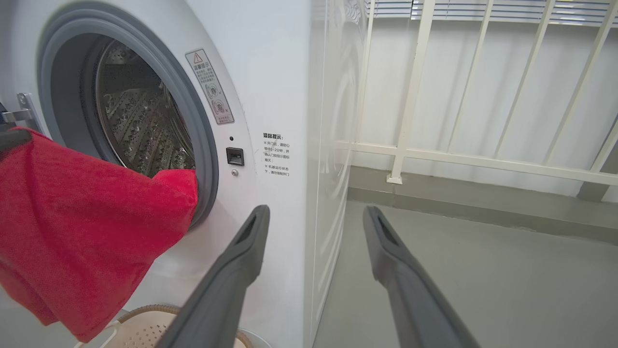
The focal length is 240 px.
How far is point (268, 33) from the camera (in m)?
0.206
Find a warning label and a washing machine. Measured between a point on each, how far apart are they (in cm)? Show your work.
Warning label: at (198, 61), depth ~ 25.5 cm
Washing machine: at (204, 86), depth ~ 26.5 cm
Gap in the image plane ~ 2.4 cm
Depth gap = 26.5 - 25.5 = 1.0 cm
Distance = sqrt(gap in the image plane**2 + depth gap**2) = sqrt(2.4**2 + 1.0**2) = 2.6 cm
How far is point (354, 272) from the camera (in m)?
0.686
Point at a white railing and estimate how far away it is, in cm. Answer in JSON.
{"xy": [434, 156], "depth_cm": 101.7}
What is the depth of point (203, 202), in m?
0.338
